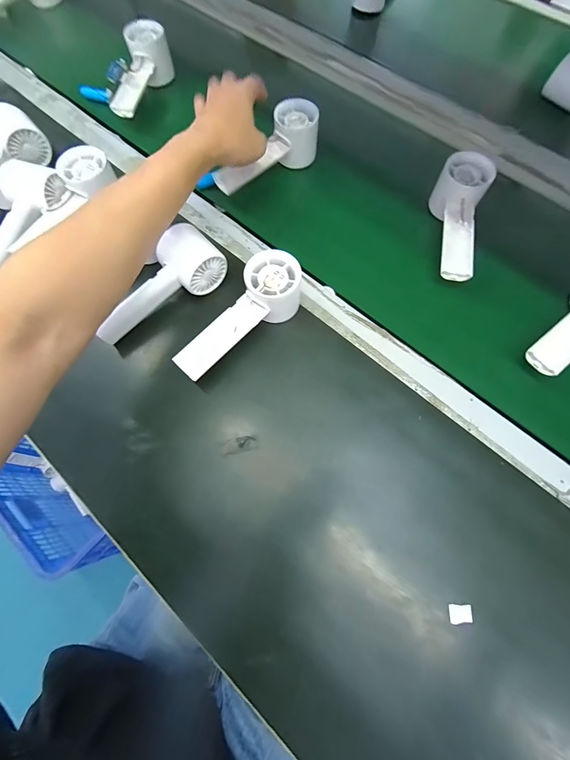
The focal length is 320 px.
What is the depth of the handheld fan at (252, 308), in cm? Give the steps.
Opposite edges: (292, 255), (194, 381)
Actual span ≈ 17.1 cm
Span in the image = √((292 - 194)² + (381 - 255)²) = 160 px
Depth = focal length · actual span / span in the image = 320 · 17.1 / 160 = 34.2 cm
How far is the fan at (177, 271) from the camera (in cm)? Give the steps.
Opposite edges: (193, 226), (111, 345)
Actual span ≈ 15.9 cm
Span in the image = √((193 - 111)² + (345 - 226)²) = 145 px
Depth = focal length · actual span / span in the image = 320 · 15.9 / 145 = 35.1 cm
